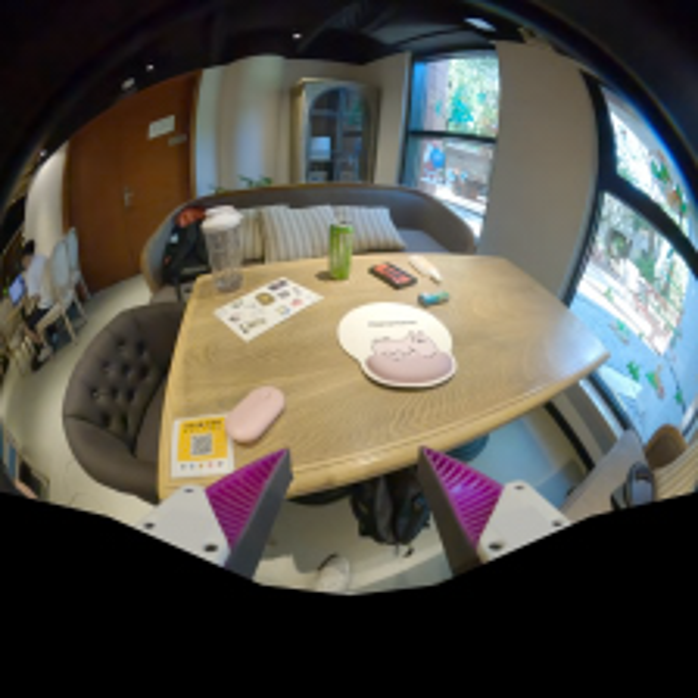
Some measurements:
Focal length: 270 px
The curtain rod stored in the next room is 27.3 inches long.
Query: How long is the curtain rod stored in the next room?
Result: The curtain rod is 27.3 inches long.
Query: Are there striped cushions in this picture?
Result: Yes, there are.
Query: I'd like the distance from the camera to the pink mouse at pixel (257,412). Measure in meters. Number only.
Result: 0.360
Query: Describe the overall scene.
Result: A wide fisheye view shows a light wooden table in an indoor seating area, with a sofa behind it and large windows on the right. Various small items are spread across the tabletop, and a gripper's two fingers reach in from the bottom. Someone is sitting in the background on the left.
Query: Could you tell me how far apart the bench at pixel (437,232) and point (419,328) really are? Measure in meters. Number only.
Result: 1.330
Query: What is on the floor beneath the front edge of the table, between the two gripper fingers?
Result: A black backpack
